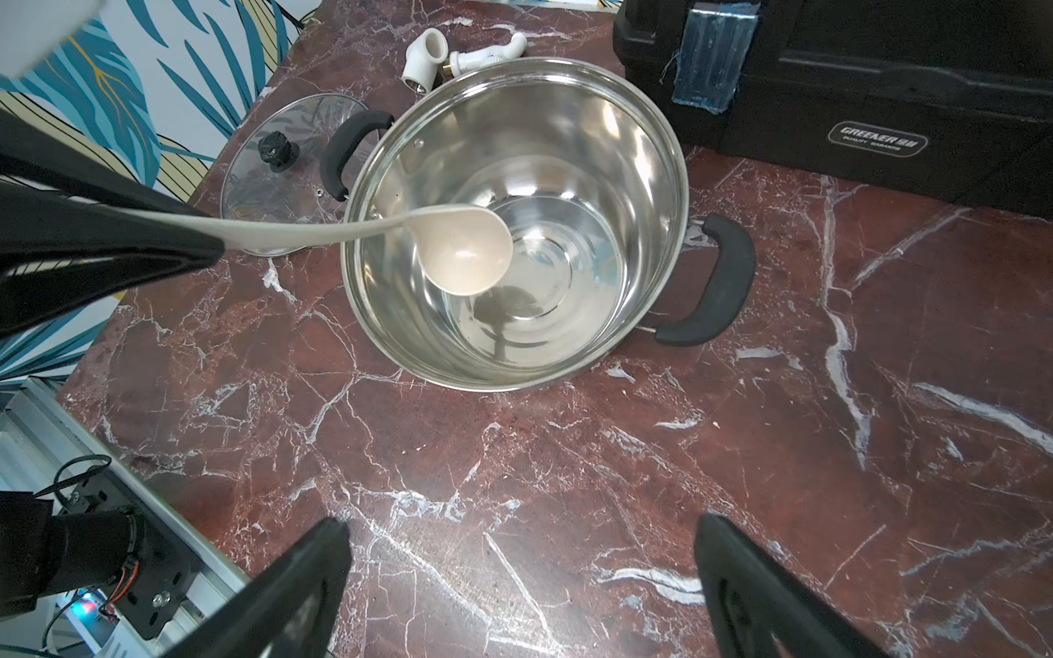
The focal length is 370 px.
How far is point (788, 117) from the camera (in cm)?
29.9
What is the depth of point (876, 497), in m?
0.27
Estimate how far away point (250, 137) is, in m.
0.55
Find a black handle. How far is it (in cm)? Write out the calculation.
Location: (711, 318)
Endpoints: (686, 346), (740, 226)
Size in the image = sqrt((740 - 686)^2 + (346 - 226)^2) = 132 px
Physical size ≈ 7.6 cm
Distance = focal length * physical size / size in the image = 370 * 7.6 / 132 = 21.3 cm
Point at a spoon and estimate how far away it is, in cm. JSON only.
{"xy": [462, 236], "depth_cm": 31.7}
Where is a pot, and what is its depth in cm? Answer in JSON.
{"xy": [539, 140], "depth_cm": 34.2}
